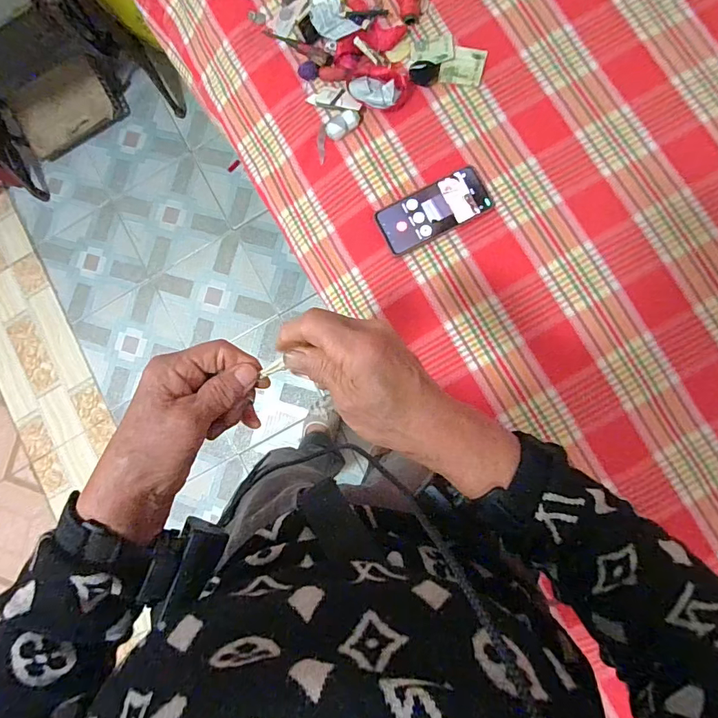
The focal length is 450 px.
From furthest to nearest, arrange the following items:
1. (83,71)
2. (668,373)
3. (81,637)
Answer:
(83,71)
(668,373)
(81,637)

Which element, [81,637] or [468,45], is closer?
[81,637]

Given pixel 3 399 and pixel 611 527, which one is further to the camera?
pixel 3 399

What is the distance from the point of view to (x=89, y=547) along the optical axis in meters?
0.287

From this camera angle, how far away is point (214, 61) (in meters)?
0.727

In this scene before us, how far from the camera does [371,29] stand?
0.664 m

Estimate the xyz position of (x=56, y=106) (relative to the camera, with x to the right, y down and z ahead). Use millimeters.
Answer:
(-983, -822, 1368)

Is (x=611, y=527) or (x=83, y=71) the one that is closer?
(x=611, y=527)

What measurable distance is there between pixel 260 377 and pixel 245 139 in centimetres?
56.2

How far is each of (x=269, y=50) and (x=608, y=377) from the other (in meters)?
0.720

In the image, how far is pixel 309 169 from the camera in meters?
0.704

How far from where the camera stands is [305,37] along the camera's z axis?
67.9 cm

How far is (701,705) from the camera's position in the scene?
24.7 cm

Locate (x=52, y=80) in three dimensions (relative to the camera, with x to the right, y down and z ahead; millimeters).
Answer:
(-968, -881, 1321)

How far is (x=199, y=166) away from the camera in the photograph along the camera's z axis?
4.595 ft

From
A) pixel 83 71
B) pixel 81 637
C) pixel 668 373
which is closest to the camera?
pixel 81 637

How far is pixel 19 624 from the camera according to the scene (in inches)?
10.88

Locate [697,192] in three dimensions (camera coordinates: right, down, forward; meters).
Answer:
(0.487, -0.244, 0.652)

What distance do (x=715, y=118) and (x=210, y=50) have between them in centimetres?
79.8

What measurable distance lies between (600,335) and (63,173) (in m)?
1.695

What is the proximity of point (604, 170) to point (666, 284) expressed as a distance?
0.609 feet

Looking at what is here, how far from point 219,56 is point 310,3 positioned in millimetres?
173

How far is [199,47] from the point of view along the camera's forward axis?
74.3 cm
